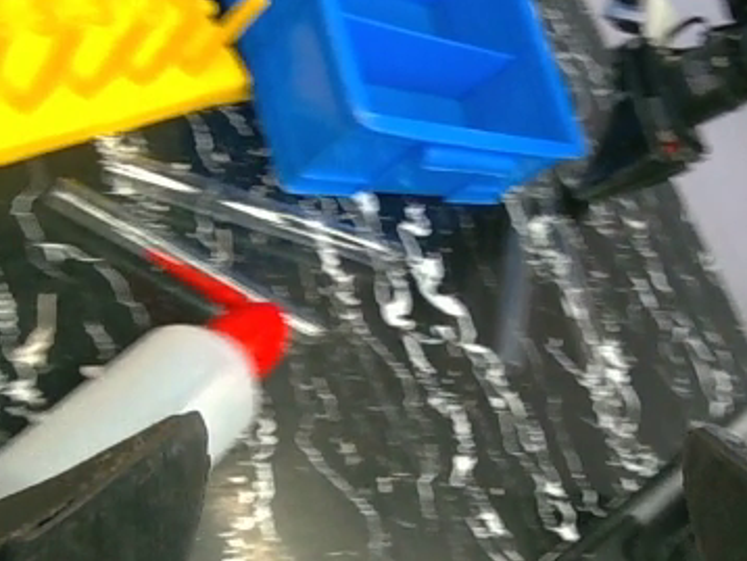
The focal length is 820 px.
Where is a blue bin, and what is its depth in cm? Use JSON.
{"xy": [397, 53], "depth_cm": 51.7}
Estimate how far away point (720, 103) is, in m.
0.608
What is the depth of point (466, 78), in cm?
58.0
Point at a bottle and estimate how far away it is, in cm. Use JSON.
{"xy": [184, 370], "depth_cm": 33.4}
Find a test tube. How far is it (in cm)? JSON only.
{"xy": [201, 194], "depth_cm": 42.8}
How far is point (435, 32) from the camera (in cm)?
61.8
